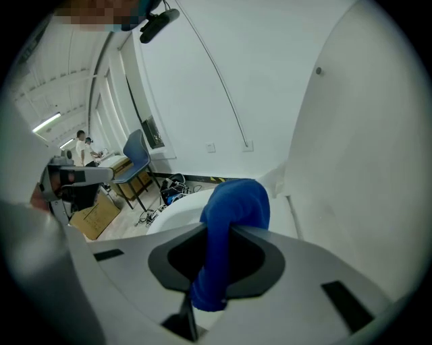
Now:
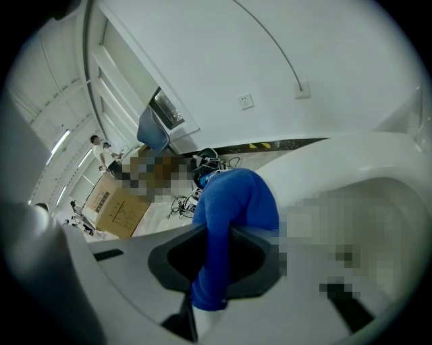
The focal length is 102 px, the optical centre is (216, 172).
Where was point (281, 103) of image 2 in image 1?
[233, 153]
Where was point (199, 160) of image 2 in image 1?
[170, 182]
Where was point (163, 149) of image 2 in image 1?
[142, 168]
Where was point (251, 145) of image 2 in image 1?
[211, 178]
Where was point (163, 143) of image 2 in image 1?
[144, 162]
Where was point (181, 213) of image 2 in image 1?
[147, 222]
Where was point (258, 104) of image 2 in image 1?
[218, 151]
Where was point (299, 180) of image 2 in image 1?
[193, 202]
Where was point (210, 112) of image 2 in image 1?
[185, 148]
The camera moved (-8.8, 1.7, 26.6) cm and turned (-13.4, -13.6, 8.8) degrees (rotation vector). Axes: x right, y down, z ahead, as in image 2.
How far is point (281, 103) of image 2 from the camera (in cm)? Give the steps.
Same point in image 1: (233, 153)
Lens distortion: too large to triangulate
Depth ≈ 46.5 cm
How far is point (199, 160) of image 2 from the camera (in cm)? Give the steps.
Same point in image 1: (170, 182)
Lens distortion: small
With the camera's turn undone = (170, 182) rotated by (13.4, 13.6, -8.8) degrees = (197, 163)
Disparity in y = 163 - 160 = 3 px, too small to triangulate
Depth ≈ 83.5 cm
